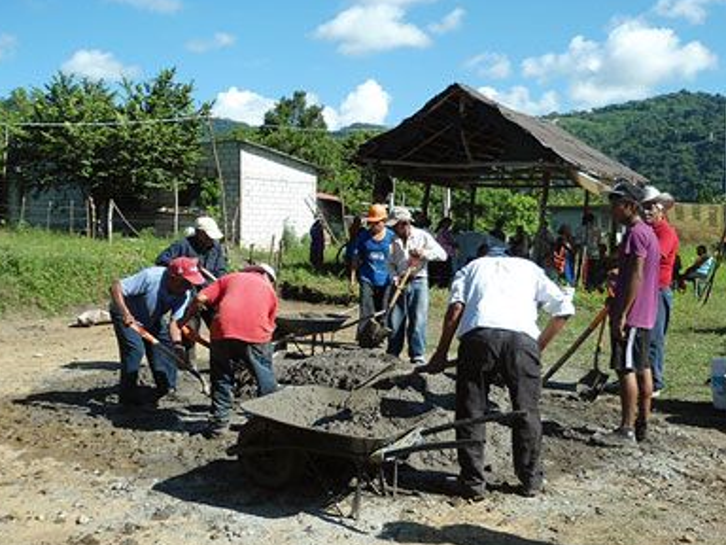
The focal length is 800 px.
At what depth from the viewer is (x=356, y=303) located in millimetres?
14773

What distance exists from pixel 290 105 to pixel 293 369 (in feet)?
137

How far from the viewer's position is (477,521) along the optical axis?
4482 mm

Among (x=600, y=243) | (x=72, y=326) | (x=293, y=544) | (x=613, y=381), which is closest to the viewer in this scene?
(x=293, y=544)

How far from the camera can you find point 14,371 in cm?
889

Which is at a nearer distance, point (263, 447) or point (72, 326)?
point (263, 447)

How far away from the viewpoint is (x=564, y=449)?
5.78 metres

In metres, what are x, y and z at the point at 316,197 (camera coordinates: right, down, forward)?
(-1.67, -2.70, 29.27)

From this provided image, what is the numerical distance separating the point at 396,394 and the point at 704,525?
2.40 meters

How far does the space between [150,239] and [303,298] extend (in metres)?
6.44

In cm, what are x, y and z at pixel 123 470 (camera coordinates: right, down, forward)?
(-163, 135, 549)

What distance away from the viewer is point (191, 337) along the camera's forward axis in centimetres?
693

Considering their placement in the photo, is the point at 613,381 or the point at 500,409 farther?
the point at 613,381

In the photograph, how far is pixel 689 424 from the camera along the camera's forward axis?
22.0ft

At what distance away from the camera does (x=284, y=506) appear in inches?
189

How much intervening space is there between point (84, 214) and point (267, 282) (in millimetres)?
22869

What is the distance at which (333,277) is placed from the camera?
57.6 ft

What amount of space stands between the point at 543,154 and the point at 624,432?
904 cm

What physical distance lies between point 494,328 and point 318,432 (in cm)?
118

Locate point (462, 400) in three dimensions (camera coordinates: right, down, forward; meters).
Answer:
(0.60, 0.77, 4.78)

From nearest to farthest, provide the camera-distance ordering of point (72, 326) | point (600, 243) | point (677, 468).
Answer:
point (677, 468), point (72, 326), point (600, 243)

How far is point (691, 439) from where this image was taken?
6170 millimetres

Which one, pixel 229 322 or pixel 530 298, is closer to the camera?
pixel 530 298
